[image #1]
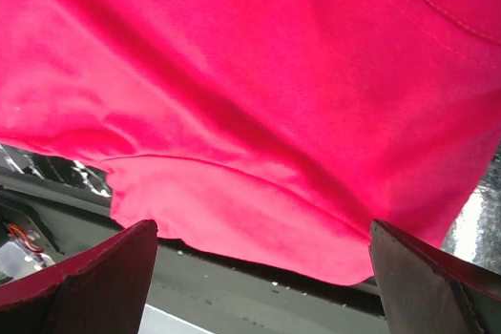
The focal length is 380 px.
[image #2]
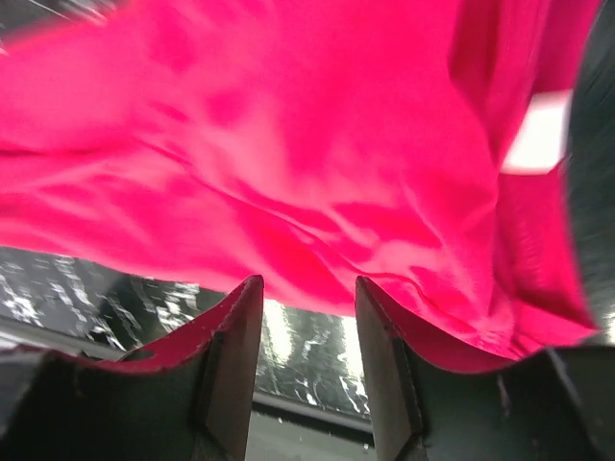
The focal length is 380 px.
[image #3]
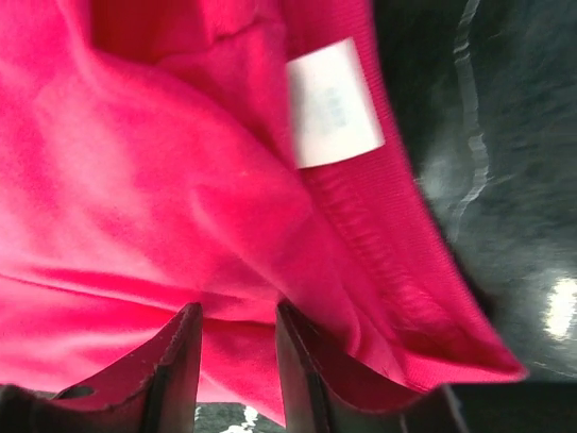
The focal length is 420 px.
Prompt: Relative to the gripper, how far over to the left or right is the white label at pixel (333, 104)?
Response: My estimate is 2.4 cm right.

